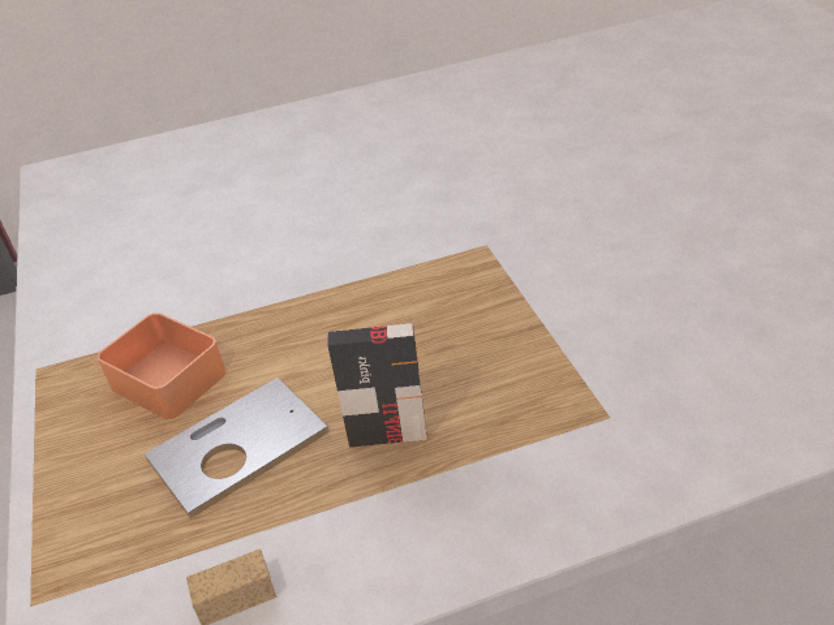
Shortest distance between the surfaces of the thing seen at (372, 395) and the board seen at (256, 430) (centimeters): 2.2 cm
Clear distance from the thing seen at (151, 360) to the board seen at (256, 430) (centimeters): 3.4 cm
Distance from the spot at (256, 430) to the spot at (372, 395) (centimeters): 14.9 cm
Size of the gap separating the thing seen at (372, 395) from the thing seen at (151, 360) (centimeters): 18.3 cm
